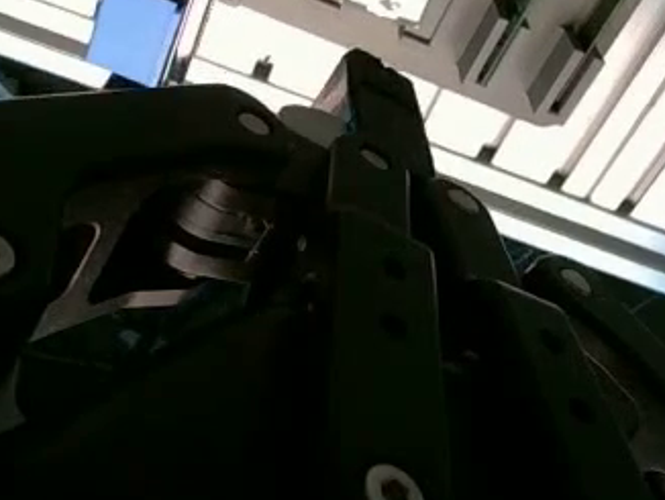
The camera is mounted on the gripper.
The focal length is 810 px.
Estimate the camera's range to the surface at column 270, row 103. Report lengths in centimetres.
39.4 cm

From where this photo was taken, how far away is the surface at column 431, row 370 (centimetres)?
8.3 cm

Find the depth of the surface at column 170, row 150. Report lengths in centimetres.
10.0 cm

Checking: how far is the surface at column 170, row 150 from the surface at column 417, row 321 (centimetres)?
3.7 cm

Tell me the distance from the camera to the surface at column 637, row 401. Report lengths in centimetres.
11.2 cm

